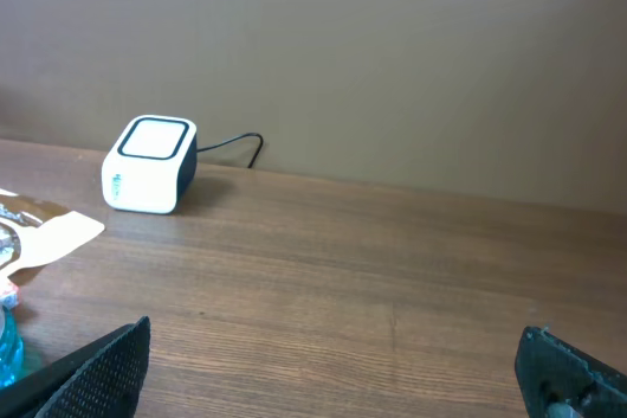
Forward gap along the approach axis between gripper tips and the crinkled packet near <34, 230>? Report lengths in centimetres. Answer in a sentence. Looking down the gripper's axis, the fingertips are behind the crinkled packet near <34, 230> by 26.9 centimetres.
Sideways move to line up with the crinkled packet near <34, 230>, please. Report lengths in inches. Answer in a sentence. With respect to the gripper tips, the lateral displacement of the crinkled packet near <34, 230> is 12.1 inches to the left.
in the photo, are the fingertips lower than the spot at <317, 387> No.
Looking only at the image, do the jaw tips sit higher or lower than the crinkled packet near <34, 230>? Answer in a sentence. The jaw tips are lower in the image.
